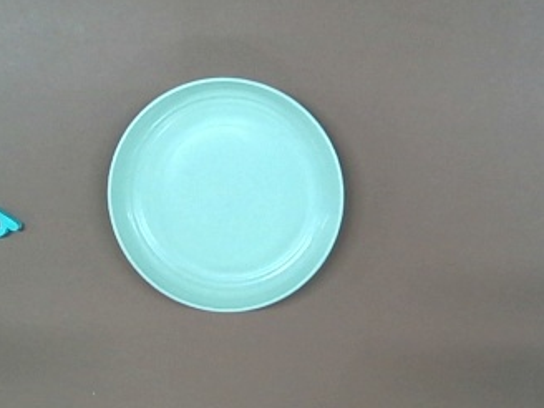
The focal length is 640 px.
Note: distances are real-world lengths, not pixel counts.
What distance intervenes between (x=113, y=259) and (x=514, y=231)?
35.7 centimetres

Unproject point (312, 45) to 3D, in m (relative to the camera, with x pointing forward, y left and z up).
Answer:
(0.549, -0.035, 0.134)

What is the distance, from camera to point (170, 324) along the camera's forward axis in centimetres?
58.3

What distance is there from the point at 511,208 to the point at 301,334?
0.217m

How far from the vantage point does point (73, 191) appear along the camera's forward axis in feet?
1.882

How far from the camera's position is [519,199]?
0.555 meters

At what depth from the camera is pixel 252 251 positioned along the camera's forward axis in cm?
56.5

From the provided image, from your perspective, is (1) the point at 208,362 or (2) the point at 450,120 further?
(1) the point at 208,362

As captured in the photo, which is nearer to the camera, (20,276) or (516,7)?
(516,7)

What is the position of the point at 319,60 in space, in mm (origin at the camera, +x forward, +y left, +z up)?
(550, -41, 122)

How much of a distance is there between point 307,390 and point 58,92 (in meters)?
0.346

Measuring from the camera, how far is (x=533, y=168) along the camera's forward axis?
0.551 metres

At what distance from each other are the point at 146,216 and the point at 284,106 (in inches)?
6.02

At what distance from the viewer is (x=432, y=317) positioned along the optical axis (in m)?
0.570

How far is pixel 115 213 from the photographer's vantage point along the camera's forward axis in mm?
549

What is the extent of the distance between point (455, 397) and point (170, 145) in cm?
34.2

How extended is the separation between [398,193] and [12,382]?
39.6 cm

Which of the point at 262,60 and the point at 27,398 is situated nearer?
the point at 262,60

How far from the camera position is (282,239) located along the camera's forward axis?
0.562 meters

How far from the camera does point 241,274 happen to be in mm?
566

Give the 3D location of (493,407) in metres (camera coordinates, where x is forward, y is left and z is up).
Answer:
(0.575, -0.203, -0.186)
